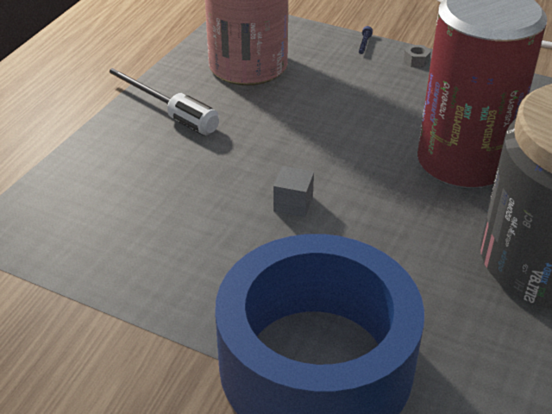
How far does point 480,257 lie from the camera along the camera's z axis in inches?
19.79

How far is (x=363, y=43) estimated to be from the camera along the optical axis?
0.69 metres

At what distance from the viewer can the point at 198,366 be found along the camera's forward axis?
1.438 feet

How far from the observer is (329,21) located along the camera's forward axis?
2.414 ft

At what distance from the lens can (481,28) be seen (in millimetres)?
475

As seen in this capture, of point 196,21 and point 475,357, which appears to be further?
point 196,21

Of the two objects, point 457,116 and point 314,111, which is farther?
point 314,111

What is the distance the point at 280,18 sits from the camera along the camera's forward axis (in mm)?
623

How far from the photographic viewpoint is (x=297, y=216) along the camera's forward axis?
0.53m

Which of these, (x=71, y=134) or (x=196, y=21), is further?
(x=196, y=21)

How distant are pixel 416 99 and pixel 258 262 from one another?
0.872ft

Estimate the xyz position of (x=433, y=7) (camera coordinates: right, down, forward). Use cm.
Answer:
(14.9, -18.9, 75.7)

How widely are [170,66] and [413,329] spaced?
0.36 m

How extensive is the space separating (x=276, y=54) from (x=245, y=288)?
0.28m

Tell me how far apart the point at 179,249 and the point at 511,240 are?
0.662 ft

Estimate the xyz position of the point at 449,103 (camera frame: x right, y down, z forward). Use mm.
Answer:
(111, -67, 513)

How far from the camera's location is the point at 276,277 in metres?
0.44
